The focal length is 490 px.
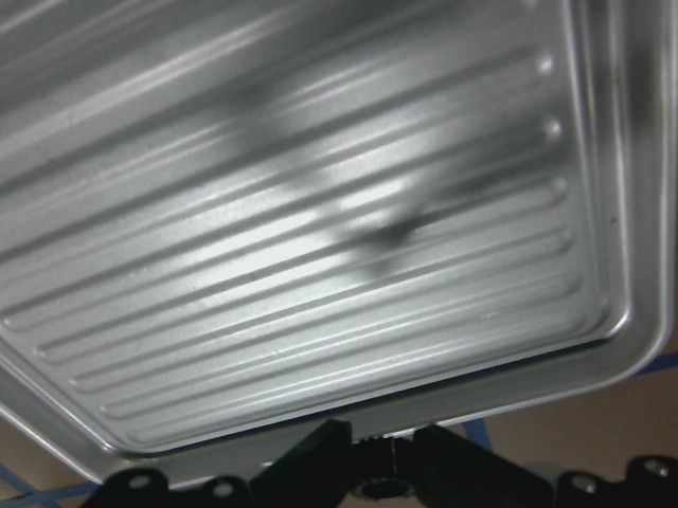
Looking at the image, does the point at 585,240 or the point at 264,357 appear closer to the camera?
the point at 585,240

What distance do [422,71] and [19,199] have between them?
0.13 meters

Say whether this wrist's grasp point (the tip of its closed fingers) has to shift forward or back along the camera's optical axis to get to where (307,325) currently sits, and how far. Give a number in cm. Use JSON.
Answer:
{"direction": "forward", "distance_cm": 2.7}

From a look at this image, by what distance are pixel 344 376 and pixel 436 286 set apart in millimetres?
59

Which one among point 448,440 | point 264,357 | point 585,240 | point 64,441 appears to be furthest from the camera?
point 64,441

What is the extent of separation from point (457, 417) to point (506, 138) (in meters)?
0.12

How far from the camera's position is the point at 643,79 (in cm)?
13.1

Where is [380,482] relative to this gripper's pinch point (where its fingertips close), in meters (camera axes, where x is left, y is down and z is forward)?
(0.000, 0.008, -0.019)

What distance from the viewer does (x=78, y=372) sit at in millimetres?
202

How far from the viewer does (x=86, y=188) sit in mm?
152

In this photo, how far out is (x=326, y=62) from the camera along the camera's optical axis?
0.13 meters

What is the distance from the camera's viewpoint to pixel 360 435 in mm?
212

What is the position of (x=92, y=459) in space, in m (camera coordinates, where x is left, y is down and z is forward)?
(0.117, 0.097, 0.231)

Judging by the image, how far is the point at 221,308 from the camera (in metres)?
0.18

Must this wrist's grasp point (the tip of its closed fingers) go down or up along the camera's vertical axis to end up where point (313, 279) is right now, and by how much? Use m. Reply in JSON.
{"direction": "up", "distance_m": 0.048}

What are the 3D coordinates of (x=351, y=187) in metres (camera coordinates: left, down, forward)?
(-0.003, -0.021, 0.153)

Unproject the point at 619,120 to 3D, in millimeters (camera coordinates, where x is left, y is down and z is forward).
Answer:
(-79, -38, 139)

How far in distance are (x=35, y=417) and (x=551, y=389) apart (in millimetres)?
216

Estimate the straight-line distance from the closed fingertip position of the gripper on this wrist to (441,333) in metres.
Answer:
0.05

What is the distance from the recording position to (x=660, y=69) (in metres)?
0.13

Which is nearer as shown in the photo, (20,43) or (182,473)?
(20,43)

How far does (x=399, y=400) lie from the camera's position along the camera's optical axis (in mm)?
212

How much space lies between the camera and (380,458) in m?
0.14

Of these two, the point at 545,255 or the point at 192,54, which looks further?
the point at 545,255

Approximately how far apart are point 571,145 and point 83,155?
0.14 metres

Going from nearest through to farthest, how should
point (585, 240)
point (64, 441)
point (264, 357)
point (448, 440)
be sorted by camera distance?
point (448, 440) → point (585, 240) → point (264, 357) → point (64, 441)

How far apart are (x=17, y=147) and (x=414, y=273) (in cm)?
13.0
